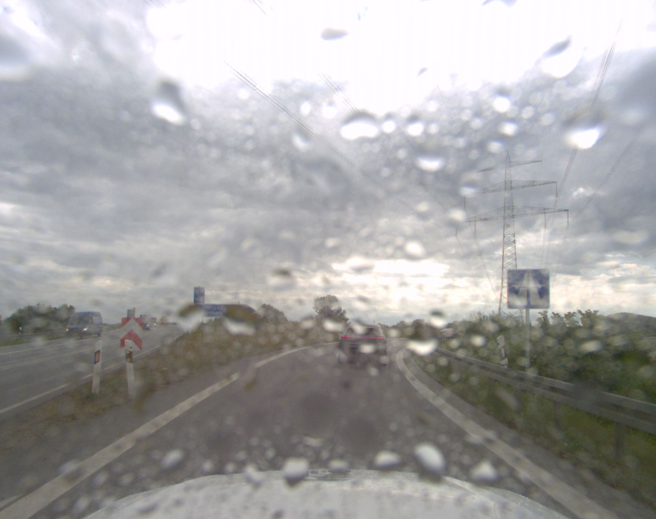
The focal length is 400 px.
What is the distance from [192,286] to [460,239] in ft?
56.0

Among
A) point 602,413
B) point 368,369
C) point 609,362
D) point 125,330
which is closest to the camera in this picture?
point 602,413

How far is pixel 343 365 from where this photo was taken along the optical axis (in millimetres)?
13305

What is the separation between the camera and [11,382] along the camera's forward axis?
934cm

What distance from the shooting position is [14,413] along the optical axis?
5766mm

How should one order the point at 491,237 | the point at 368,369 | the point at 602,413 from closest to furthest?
the point at 602,413
the point at 491,237
the point at 368,369

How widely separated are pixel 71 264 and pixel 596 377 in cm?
1237

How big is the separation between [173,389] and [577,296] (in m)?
8.55

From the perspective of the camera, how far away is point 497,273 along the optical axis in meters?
8.95

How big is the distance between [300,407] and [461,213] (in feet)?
17.7

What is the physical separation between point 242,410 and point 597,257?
7404 millimetres

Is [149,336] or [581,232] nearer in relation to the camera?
[581,232]

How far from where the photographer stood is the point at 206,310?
2195cm

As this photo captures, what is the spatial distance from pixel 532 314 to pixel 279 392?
5624 millimetres

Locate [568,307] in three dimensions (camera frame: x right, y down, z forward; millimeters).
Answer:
(5055, 1032, 8538)

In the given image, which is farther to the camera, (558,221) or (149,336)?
(149,336)

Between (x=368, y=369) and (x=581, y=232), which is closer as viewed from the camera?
(x=581, y=232)

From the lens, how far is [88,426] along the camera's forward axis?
17.2 ft

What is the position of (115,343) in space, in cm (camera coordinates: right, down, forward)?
(-483, 187, 867)

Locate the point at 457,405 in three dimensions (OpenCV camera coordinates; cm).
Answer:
(279, 311, 833)

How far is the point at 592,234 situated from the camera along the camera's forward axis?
821cm

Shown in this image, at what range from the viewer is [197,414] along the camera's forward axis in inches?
235

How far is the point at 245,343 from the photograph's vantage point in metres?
24.7
